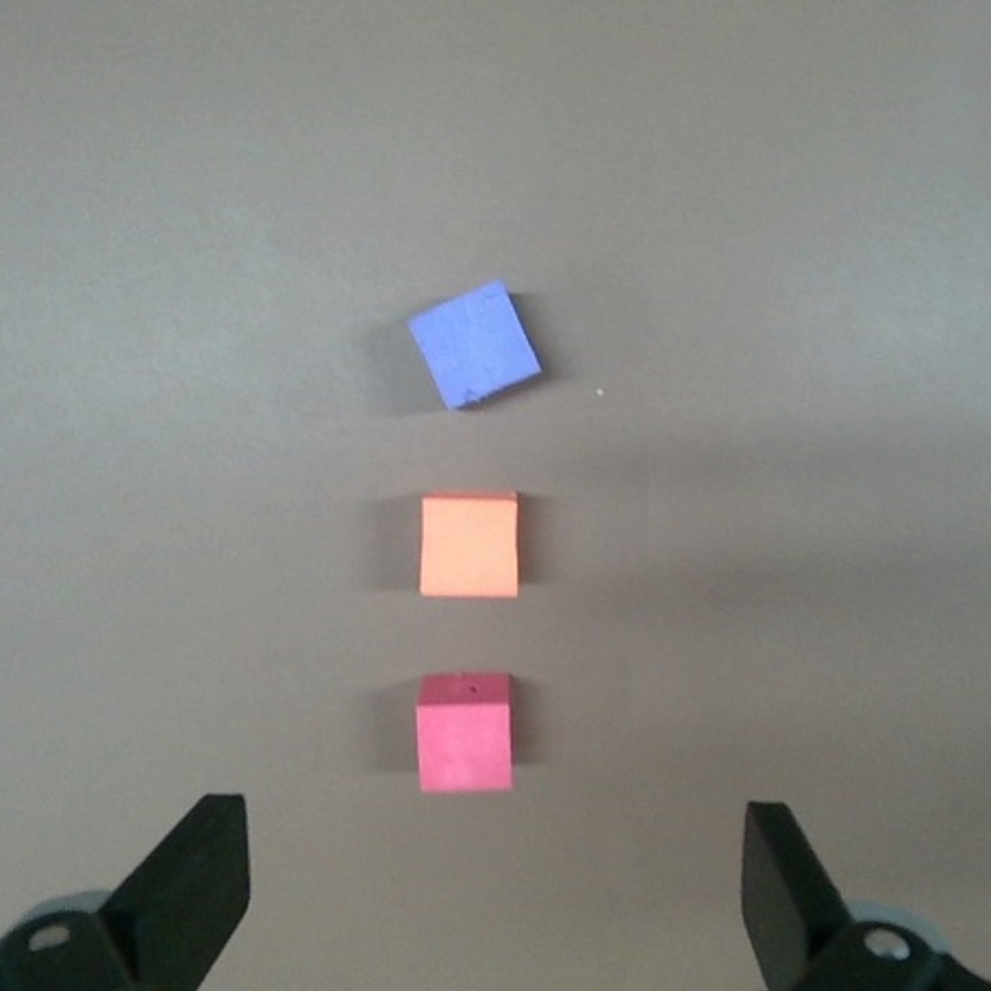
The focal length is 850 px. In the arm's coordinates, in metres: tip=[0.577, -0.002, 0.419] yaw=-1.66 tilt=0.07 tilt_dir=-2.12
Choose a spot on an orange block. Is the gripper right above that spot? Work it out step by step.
Orange block: pixel (468, 527)
Spot straight below the gripper: (496, 561)
Offset right in the image ≈ -0.016 m
Offset up in the image ≈ 0.023 m
Image right, in the arm's axes = (cos(yaw), sin(yaw)) = (cos(-1.66), sin(-1.66)) = (-0.089, -0.996)
Image up, in the arm's axes = (-sin(yaw), cos(yaw)) = (0.996, -0.089)
Move = offset right × image right + offset up × image up = -0.016 × (-0.089, -0.996) + 0.023 × (0.996, -0.089) = (0.024, 0.014) m
Goal = tip + move = (0.577, -0.002) + (0.024, 0.014) = (0.601, 0.012) m
Distance to move = √(0.024² + 0.014²) = 0.028 m
Lined up (within 0.02 m)? 0.028 ≥ 0.02, so no
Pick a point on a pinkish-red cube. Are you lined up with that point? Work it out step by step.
Pinkish-red cube: pixel (463, 707)
Spot straight below the gripper: (496, 561)
Offset right in the image ≈ -0.024 m
Offset up in the image ≈ -0.095 m
Image right, in the arm's axes = (cos(yaw), sin(yaw)) = (cos(-1.66), sin(-1.66)) = (-0.089, -0.996)
Image up, in the arm's axes = (-sin(yaw), cos(yaw)) = (0.996, -0.089)
Move = offset right × image right + offset up × image up = -0.024 × (-0.089, -0.996) + (-0.095) × (0.996, -0.089) = (-0.092, 0.032) m
Goal = tip + move = (0.577, -0.002) + (-0.092, 0.032) = (0.485, 0.030) m
Distance to move = √((-0.092)² + 0.032²) = 0.097 m
Lined up (within 0.02 m)? 0.097 ≥ 0.02, so no
